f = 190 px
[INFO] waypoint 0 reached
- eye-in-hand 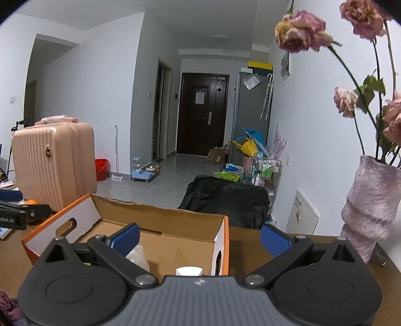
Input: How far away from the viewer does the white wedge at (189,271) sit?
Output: 27 cm.
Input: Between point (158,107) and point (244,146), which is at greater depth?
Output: Point (158,107).
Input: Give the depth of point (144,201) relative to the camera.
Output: 219 cm.
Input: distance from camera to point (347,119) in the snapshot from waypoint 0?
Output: 64 cm.
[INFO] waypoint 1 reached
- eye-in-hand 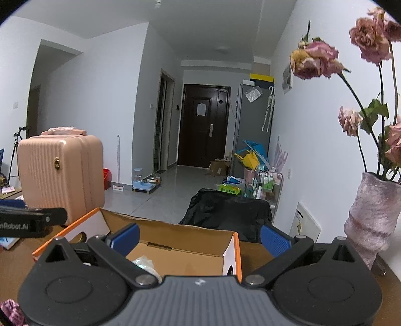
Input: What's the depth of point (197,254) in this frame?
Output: 39 cm.
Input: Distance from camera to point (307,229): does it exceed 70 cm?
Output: Yes.
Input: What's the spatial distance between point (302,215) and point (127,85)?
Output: 268 cm.
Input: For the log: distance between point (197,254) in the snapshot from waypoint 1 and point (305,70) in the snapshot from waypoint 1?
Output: 39 cm.
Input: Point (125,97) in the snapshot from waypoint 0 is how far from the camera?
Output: 234 cm.
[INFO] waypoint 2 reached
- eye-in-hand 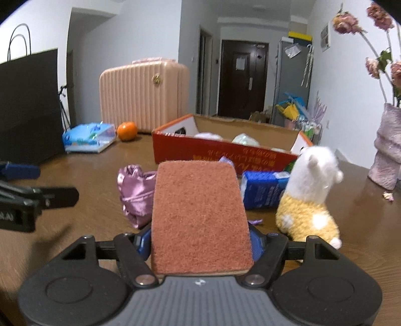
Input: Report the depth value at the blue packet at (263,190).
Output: 25 cm.
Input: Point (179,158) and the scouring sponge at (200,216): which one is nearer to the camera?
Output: The scouring sponge at (200,216).
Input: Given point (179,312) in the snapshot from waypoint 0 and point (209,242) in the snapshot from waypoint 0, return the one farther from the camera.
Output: Point (209,242) in the snapshot from waypoint 0.
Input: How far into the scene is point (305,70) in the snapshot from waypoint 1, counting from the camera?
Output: 17 cm.
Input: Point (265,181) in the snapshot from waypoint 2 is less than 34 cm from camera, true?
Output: Yes.
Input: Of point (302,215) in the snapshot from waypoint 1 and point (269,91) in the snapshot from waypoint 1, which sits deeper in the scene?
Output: Point (269,91) in the snapshot from waypoint 1.
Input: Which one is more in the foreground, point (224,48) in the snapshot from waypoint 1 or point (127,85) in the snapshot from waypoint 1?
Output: Point (127,85) in the snapshot from waypoint 1.
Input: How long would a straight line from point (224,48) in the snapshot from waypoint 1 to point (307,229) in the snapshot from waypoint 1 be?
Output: 353 cm.
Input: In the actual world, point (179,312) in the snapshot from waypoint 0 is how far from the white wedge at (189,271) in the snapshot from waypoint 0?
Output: 26 cm.
